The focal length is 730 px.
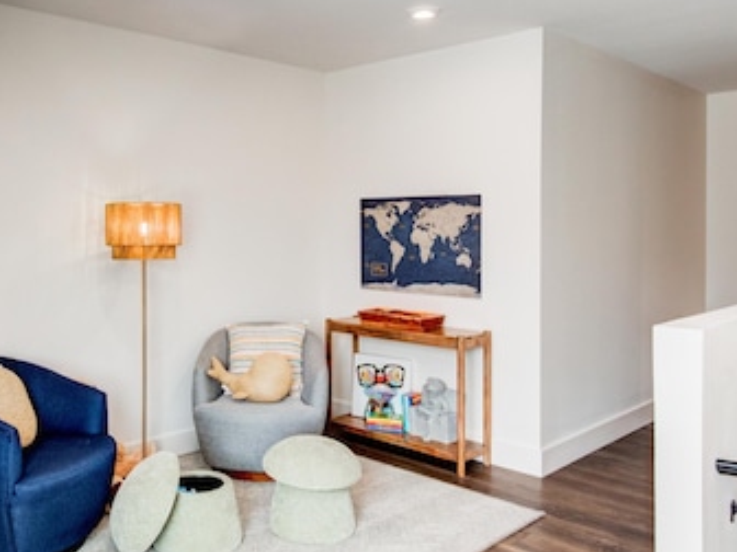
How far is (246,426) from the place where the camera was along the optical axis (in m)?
3.94

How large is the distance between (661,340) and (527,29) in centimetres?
246

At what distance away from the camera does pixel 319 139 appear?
5397 mm

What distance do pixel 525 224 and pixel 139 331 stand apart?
2380 millimetres

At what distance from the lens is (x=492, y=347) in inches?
182

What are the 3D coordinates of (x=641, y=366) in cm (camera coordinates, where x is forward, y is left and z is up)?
(567, -195, -65)

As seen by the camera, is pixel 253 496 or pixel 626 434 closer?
pixel 253 496

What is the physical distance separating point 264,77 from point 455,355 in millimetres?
2272

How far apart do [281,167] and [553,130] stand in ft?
5.97

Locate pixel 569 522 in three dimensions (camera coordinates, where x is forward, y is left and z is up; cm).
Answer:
(379, -96, -120)

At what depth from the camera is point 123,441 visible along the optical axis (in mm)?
4207

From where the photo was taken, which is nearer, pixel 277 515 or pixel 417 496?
pixel 277 515

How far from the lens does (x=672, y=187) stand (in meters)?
6.08

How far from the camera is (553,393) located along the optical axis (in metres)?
4.59

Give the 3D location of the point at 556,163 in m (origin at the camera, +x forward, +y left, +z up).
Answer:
(4.53, -1.10, 0.68)

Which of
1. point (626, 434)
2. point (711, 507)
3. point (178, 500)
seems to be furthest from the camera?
point (626, 434)

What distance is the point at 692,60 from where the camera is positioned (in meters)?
5.30

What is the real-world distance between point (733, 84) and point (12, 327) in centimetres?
574

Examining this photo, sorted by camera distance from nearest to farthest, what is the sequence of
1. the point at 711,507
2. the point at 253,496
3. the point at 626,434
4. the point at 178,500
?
the point at 711,507
the point at 178,500
the point at 253,496
the point at 626,434

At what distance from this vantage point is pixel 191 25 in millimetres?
3970

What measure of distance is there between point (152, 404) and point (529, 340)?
2289 mm

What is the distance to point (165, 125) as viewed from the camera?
4304 mm

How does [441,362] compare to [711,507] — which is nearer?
[711,507]
